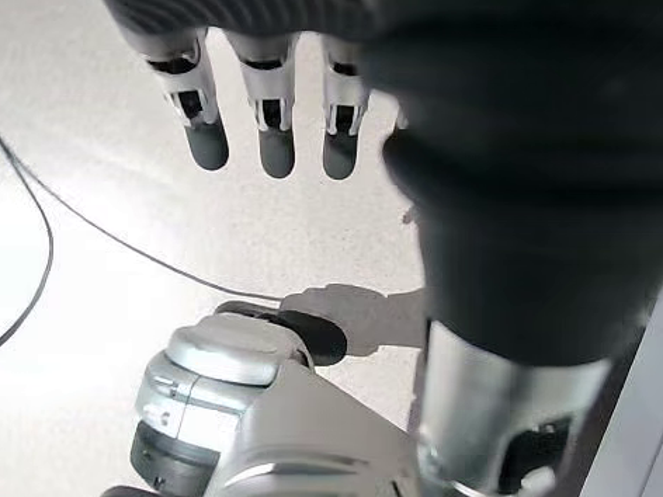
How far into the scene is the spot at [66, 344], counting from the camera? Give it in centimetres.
57.1 centimetres.

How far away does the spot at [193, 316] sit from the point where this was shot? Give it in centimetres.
61.2 centimetres from the camera.

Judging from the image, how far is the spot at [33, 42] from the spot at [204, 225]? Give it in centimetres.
About 33.6 centimetres apart.

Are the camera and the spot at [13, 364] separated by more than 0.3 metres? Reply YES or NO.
YES

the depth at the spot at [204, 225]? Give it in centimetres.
Estimated at 63.0 centimetres.

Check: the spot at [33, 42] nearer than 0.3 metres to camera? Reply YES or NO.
NO

